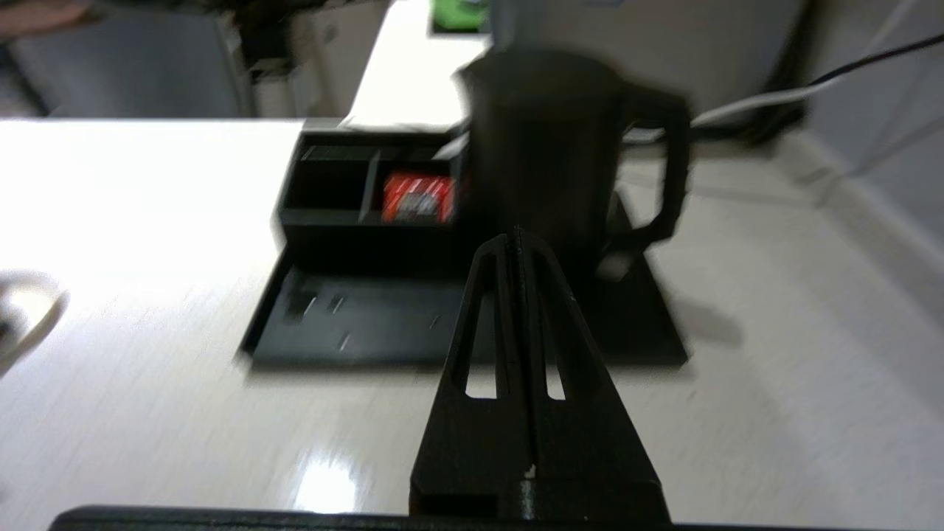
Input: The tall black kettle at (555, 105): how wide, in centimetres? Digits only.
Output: 16.4
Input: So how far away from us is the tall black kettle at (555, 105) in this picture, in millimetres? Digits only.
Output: 311
